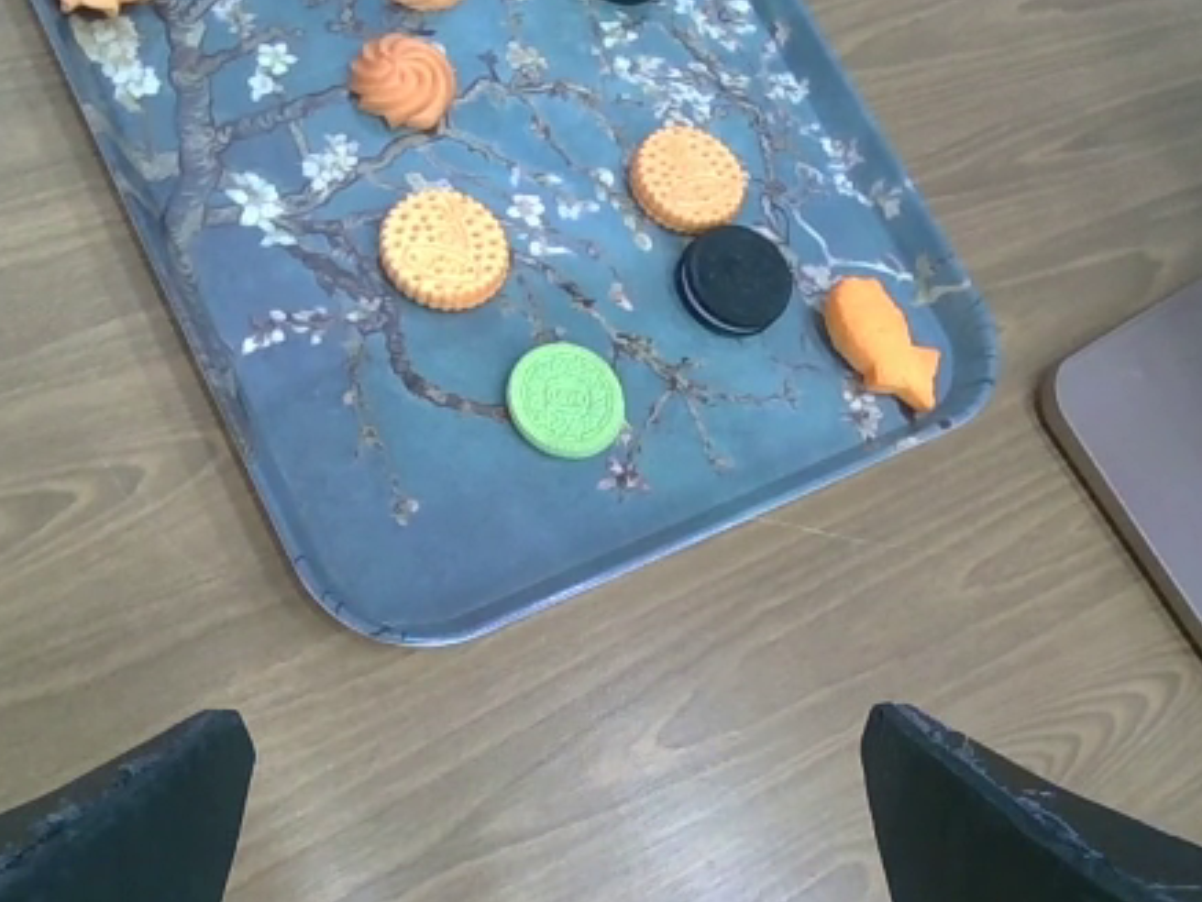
[request] To make the orange fish cookie near <865, 323> bump the green disc cookie near <565, 394> by a sideways shove, should the shove go leftward or rightward, as the camera sees it?
[reply] leftward
[request] So that the arms' paths don't cross, which object should the left-hand arm in the image handle, the orange fish cookie near <865, 323> or the green disc cookie near <565, 394>?
[reply] the green disc cookie
